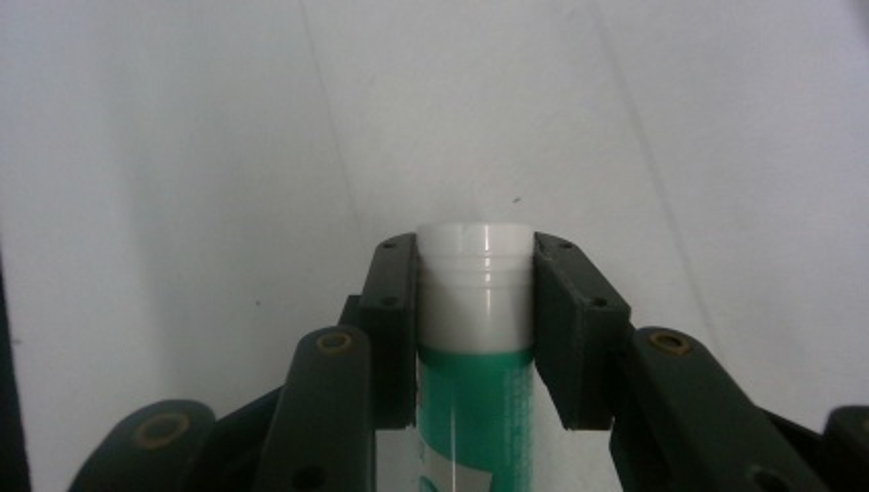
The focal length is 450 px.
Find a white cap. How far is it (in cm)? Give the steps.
Location: (476, 255)
Opposite edges: (475, 224), (475, 353)
Size in pixels = 353 - 224 = 129 px
Physical size: about 2.5 cm
Depth = focal length * physical size / size in pixels = 450 * 2.5 / 129 = 8.7 cm
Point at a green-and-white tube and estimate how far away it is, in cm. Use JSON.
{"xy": [476, 408], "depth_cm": 8.1}
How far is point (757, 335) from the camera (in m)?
0.128
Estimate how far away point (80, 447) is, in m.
0.127
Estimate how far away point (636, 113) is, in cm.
13.9
